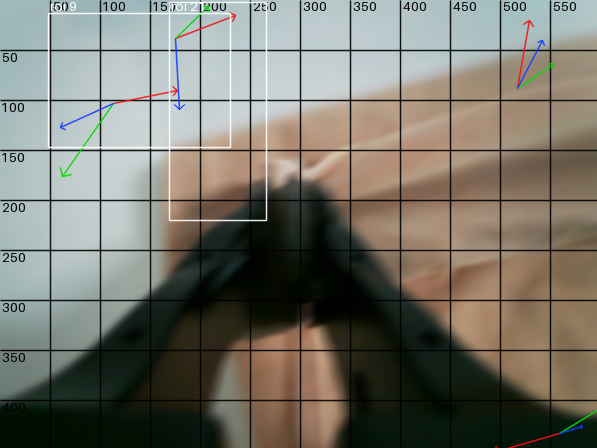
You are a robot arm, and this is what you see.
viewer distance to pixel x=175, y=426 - 4.1 centimetres
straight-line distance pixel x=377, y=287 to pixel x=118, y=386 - 5.2 centimetres
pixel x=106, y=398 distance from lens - 4.8 centimetres
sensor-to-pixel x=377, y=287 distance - 7.4 centimetres
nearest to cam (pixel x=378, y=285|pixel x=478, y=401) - Pixel x=478, y=401
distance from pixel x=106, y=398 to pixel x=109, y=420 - 1.0 centimetres
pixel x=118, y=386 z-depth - 5.0 centimetres
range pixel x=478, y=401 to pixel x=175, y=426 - 4.3 centimetres
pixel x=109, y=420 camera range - 3.9 centimetres
